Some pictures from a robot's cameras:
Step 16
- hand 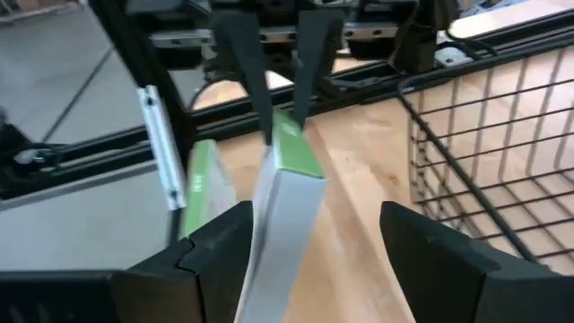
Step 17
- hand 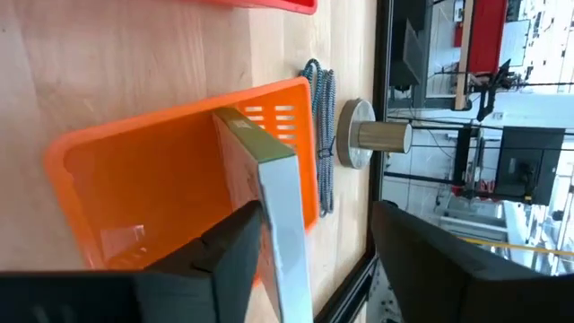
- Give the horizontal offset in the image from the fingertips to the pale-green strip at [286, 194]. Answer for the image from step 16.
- Left by 0.4 inches.
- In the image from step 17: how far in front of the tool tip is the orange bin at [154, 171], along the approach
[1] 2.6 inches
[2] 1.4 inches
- [1]
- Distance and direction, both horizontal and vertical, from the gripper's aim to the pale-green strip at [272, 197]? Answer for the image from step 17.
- Left by 0.6 inches; up by 0.3 inches.
